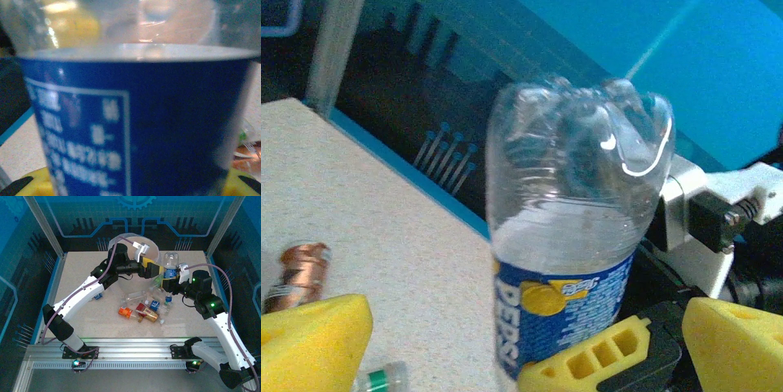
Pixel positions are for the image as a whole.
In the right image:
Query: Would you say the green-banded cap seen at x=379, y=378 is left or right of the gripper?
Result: left
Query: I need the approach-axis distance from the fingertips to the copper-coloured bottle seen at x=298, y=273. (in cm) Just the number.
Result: 22.4
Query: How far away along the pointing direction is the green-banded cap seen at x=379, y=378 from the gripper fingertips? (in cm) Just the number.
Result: 15.8
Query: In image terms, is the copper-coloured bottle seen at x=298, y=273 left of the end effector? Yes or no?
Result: Yes.
